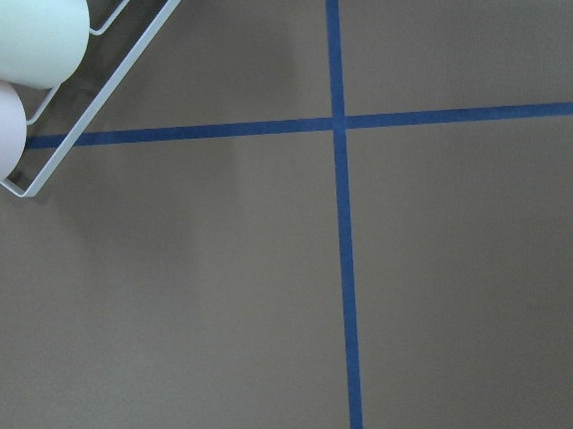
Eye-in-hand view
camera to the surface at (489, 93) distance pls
34.7 cm.
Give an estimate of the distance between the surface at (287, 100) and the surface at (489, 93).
15.3 cm.
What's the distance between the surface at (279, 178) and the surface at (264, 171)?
1.3 cm.
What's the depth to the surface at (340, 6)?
34.9 cm.
